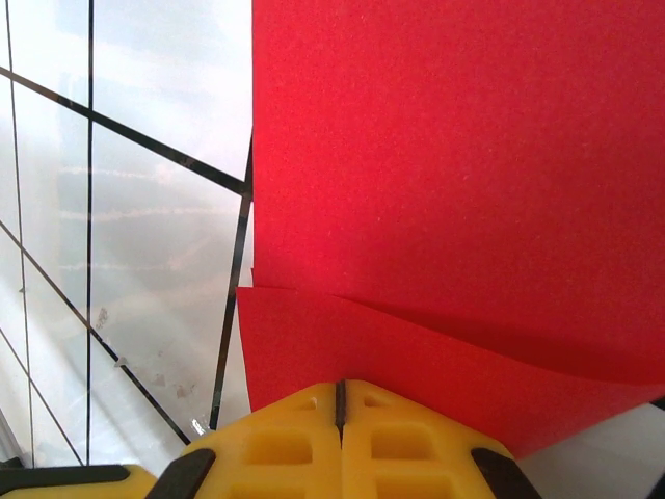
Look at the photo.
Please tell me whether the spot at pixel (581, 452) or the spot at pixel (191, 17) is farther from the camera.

spot at pixel (191, 17)

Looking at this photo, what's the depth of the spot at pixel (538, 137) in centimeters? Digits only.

6.2

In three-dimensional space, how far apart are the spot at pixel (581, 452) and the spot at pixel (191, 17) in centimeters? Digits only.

13.4

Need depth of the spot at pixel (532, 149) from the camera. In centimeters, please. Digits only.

6.3

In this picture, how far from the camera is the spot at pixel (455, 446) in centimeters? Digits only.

6.3

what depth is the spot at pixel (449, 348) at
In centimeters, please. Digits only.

7.7

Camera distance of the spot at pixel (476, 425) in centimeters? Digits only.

7.4

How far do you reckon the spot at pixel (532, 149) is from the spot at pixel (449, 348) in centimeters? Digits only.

3.8

